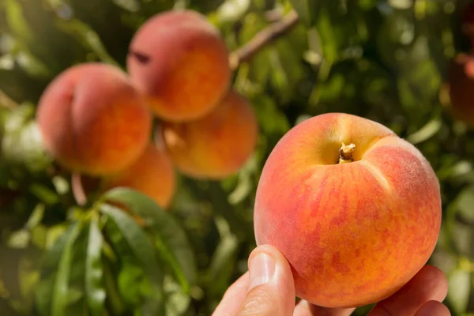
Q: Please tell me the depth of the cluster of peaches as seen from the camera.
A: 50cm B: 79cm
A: A
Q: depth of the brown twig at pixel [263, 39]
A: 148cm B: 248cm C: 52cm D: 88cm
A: C
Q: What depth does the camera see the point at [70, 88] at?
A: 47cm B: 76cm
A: A
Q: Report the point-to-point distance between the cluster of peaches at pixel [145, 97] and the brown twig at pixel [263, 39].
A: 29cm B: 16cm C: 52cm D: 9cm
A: D
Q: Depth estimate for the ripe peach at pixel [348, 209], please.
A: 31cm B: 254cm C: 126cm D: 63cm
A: A
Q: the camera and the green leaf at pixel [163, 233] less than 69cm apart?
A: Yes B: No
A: A
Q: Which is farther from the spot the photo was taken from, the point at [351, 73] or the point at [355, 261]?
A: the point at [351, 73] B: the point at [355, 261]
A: A
